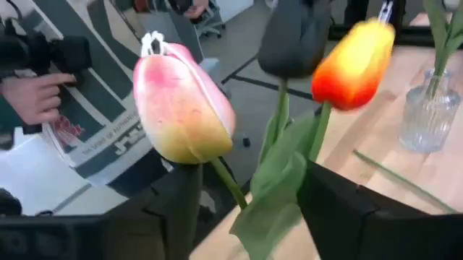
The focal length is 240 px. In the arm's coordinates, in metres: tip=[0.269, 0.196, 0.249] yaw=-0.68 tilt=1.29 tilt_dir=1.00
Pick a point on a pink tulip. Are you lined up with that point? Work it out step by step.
Pink tulip: pixel (184, 108)
Where the gripper would land if lowered vertically: (253, 168)
Gap right in the image ≈ -0.014 m
Gap up in the image ≈ -0.002 m
Image right, in the arm's axes = (cos(yaw), sin(yaw)) = (cos(-0.68), sin(-0.68)) = (0.778, -0.629)
Image up, in the arm's axes = (-sin(yaw), cos(yaw)) = (0.629, 0.778)
Move = gap right * image right + gap up * image up = -0.014 * (0.778, -0.629) + (-0.002) * (0.629, 0.778) = (-0.012, 0.007) m
Target = tip + move = (0.269, 0.196) + (-0.012, 0.007) = (0.257, 0.203) m
Length of the move = sqrt((-0.012)^2 + 0.007^2) = 0.014 m
Lined up (within 0.02 m)? 0.014 < 0.02, so yes
